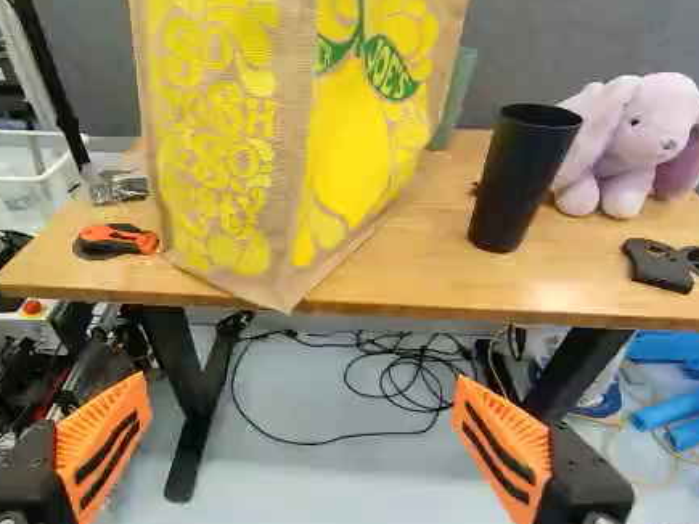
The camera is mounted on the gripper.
Operator: After a 90-degree counterclockwise rotation of the image, is the lilac plush bunny positioned below or above the black tumbler?
Robot: above
Operator: Starting at the lilac plush bunny and applying the offset to the black tumbler twice, on which side of the black tumbler do you land, left or right?
Robot: left
